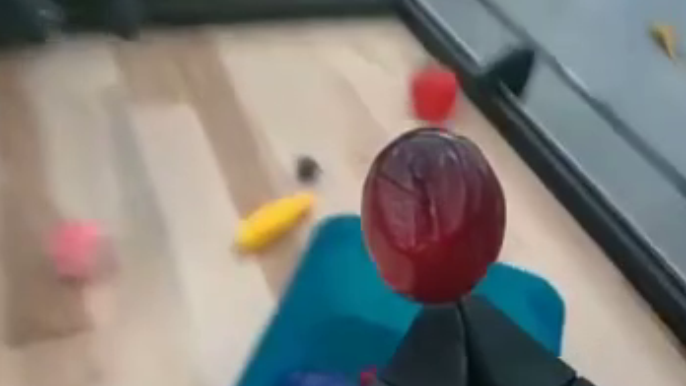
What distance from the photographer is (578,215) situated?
1.473ft

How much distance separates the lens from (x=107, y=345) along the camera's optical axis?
32.6cm

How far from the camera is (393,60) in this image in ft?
1.892

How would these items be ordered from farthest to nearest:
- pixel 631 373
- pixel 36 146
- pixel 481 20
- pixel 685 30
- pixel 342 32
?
pixel 685 30
pixel 481 20
pixel 342 32
pixel 36 146
pixel 631 373

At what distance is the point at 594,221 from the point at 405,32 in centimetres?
27.9

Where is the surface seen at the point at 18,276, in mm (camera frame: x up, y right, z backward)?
(-45, -171, -350)

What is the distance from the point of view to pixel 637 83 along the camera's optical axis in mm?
2461

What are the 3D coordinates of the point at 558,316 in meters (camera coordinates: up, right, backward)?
(-0.059, 0.103, -0.296)

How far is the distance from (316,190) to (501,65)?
215 millimetres

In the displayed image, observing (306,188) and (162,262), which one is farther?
(306,188)

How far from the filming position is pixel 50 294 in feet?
1.129

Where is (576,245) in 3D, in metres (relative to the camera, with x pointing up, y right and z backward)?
(-0.036, 0.163, -0.433)

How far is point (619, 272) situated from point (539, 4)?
2677 mm

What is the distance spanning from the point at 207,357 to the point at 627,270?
0.276 meters

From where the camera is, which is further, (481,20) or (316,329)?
(481,20)

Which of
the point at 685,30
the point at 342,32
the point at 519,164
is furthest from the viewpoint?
the point at 685,30

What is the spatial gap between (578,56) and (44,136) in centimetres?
246.3

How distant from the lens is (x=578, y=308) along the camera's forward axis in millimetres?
389

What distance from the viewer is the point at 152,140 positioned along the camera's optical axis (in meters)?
0.446

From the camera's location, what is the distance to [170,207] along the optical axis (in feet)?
1.320

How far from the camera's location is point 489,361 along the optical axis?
0.078m

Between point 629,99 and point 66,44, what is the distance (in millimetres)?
2275
